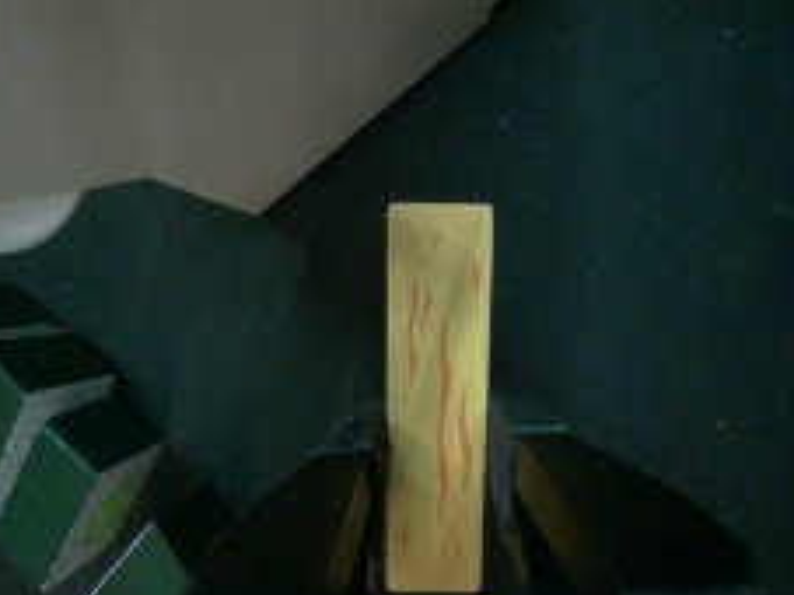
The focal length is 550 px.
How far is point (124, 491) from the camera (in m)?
0.199
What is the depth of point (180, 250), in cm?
20.6
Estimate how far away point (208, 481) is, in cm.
20.7
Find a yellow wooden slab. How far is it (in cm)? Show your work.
Pixel: (438, 257)
Endpoints: (390, 397), (484, 397)
Span in pixels = 484 − 390 = 94 px
Real span ≈ 2.2 cm
Distance = focal length × real span ÷ span in pixels = 550 × 2.2 ÷ 94 = 12.9 cm
